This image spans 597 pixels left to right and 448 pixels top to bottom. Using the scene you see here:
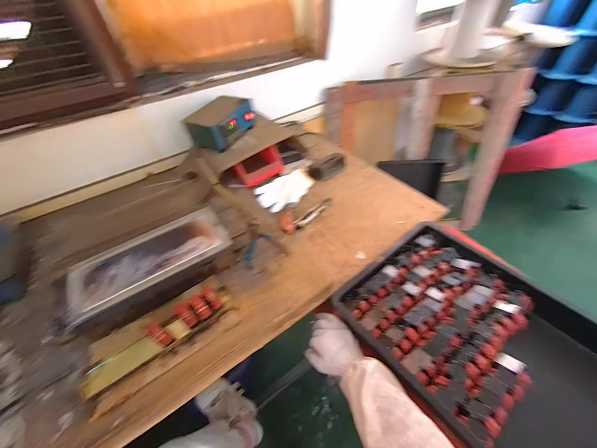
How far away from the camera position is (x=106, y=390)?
467mm

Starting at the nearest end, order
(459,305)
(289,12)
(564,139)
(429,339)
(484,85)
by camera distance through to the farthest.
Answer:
1. (429,339)
2. (459,305)
3. (289,12)
4. (484,85)
5. (564,139)

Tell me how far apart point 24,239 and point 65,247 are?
13.7cm

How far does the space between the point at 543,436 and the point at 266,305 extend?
1.775 feet

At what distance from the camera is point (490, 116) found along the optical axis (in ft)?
4.437

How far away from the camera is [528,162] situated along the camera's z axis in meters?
1.678

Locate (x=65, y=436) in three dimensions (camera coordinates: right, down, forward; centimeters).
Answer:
(-39.7, 36.2, 43.0)

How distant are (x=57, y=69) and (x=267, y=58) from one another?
27.49 inches

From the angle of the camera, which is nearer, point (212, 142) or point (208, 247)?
point (208, 247)

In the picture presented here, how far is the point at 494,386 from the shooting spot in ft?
1.471

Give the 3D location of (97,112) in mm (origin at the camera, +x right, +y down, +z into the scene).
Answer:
(-677, -374, 847)

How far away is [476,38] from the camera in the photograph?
128.5cm

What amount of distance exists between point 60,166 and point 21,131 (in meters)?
0.164

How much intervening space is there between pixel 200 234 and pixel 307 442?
941 millimetres

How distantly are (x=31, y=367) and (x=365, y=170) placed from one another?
102.3 centimetres

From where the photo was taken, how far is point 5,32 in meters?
0.943

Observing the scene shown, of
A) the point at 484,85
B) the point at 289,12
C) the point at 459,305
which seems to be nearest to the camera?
the point at 459,305

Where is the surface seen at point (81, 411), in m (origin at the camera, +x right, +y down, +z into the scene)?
(-0.388, 0.334, 0.450)

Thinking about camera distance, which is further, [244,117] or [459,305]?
[244,117]

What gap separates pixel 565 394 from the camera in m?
0.461

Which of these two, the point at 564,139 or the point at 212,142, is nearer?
the point at 212,142

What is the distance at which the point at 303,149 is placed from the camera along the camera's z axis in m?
1.026

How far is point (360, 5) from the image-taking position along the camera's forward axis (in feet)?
3.587
